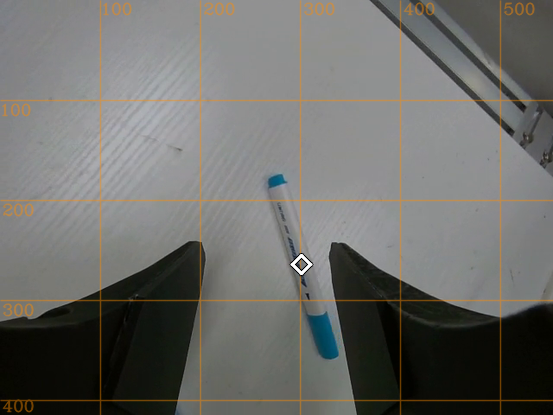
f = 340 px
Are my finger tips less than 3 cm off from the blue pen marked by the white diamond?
nope

